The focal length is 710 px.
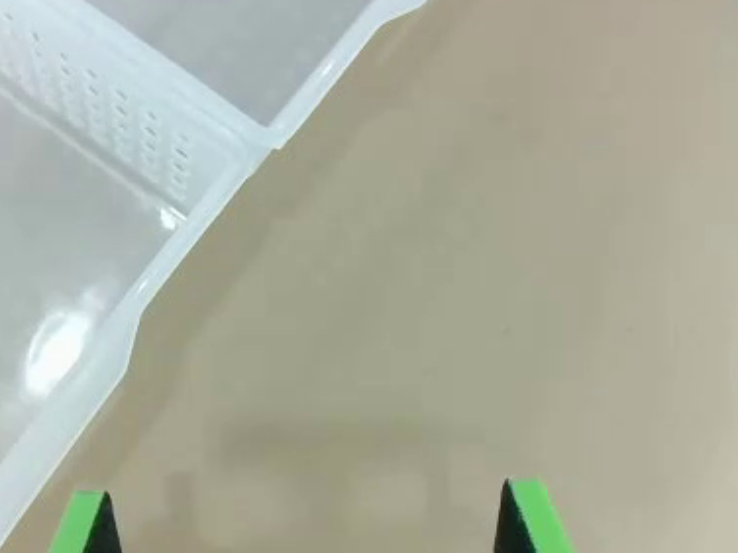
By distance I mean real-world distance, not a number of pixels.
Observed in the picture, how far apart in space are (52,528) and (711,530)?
0.288 metres

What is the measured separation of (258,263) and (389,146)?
0.073 metres

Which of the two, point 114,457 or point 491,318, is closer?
point 114,457

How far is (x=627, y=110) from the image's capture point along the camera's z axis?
1.057 ft

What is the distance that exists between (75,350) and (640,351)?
23.4 cm

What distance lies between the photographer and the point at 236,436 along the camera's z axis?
0.253 m

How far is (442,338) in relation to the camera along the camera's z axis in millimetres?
279

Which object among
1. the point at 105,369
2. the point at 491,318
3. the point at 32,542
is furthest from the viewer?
the point at 491,318

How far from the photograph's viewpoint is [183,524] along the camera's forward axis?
9.56 inches

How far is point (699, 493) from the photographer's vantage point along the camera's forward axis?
11.75 inches

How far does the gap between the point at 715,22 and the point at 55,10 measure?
336 millimetres

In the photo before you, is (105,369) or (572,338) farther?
(572,338)

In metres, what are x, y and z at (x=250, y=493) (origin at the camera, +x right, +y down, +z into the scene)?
(-0.043, 0.080, 0.251)

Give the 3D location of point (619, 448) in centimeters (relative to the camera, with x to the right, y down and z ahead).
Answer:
(10.9, 7.3, 29.1)

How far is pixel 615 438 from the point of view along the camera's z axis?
11.46 inches

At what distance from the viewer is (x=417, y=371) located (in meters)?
0.274

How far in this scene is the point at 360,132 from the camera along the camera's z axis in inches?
11.25

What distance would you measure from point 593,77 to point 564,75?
0.017 metres

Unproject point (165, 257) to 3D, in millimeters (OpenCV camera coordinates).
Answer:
(-55, -5, 187)

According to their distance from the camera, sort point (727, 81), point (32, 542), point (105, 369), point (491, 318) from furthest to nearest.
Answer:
1. point (727, 81)
2. point (491, 318)
3. point (32, 542)
4. point (105, 369)

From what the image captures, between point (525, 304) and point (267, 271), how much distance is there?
0.348 feet

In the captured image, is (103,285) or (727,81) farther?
(727,81)

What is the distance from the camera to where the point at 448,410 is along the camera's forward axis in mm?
275
